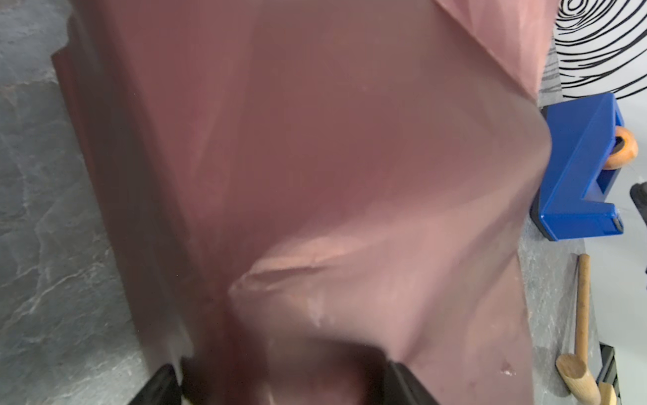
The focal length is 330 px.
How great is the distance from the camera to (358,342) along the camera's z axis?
92mm

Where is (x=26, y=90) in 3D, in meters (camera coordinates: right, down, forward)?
(-0.101, -0.035, 0.100)

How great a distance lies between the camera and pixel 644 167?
547mm

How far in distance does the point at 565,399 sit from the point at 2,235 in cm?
56.7

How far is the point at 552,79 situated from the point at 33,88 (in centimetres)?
61.8

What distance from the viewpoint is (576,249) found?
520 mm

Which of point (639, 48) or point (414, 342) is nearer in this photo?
point (414, 342)

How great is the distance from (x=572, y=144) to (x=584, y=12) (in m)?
0.280

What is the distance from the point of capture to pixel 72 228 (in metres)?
0.107

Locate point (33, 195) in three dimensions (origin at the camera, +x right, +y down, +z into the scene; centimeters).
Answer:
(-9.7, -0.2, 10.0)

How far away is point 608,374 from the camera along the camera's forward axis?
578 mm

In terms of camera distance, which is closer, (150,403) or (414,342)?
(150,403)

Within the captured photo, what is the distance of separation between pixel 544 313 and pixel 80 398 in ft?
1.500

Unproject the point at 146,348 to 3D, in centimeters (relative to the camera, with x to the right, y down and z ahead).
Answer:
(-6.7, 5.2, 12.1)

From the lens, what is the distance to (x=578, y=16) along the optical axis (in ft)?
1.840

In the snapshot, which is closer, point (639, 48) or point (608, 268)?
point (639, 48)

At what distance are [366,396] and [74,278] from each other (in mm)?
102

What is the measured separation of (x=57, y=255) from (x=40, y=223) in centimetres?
1.1

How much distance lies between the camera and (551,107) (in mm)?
452

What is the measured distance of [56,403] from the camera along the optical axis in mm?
103

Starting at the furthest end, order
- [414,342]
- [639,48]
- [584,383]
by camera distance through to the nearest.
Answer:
[639,48] → [584,383] → [414,342]

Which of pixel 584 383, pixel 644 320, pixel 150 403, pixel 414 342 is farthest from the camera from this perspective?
pixel 644 320

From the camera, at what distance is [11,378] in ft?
0.312
